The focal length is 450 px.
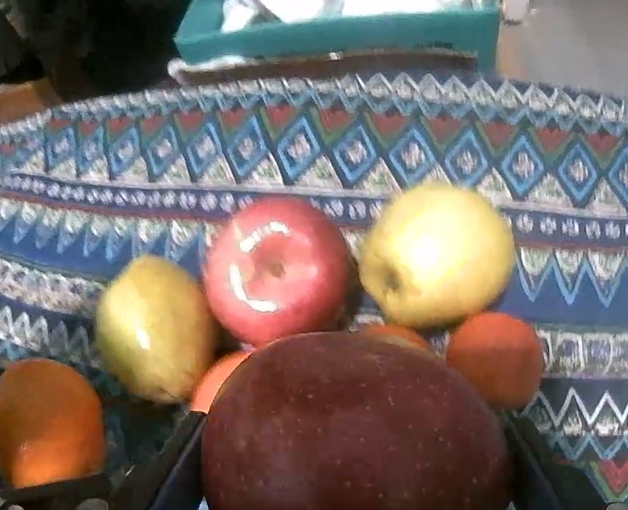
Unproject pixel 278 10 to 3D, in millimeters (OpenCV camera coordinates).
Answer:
(-46, -282, 464)

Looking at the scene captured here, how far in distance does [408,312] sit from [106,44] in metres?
0.667

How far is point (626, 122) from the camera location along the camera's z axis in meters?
0.239

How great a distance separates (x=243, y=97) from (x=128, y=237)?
0.125 m

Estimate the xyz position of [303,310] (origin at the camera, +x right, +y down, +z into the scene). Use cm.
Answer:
(-0.5, 2.4, 19.3)

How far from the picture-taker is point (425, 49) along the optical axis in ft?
1.385

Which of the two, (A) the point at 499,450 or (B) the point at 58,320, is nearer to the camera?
(A) the point at 499,450

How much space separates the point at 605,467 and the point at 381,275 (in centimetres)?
14.3

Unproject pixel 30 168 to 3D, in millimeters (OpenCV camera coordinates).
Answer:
(-239, -79, 322)

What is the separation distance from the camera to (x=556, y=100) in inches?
10.20

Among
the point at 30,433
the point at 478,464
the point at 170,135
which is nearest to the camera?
the point at 478,464

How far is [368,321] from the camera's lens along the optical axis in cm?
23.0

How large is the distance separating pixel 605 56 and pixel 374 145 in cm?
97.2

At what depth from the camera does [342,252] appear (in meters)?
0.203

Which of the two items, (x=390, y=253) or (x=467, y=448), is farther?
(x=390, y=253)

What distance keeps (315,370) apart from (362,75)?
0.257m

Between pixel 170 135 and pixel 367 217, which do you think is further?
pixel 170 135

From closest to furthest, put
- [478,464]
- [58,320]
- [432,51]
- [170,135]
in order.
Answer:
[478,464]
[58,320]
[170,135]
[432,51]

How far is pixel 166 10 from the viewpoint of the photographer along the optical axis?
0.594 metres

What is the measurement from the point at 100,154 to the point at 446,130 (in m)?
0.259

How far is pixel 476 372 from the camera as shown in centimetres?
17.2

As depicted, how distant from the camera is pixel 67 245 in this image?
291 mm

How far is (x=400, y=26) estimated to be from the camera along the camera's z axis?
0.404 meters
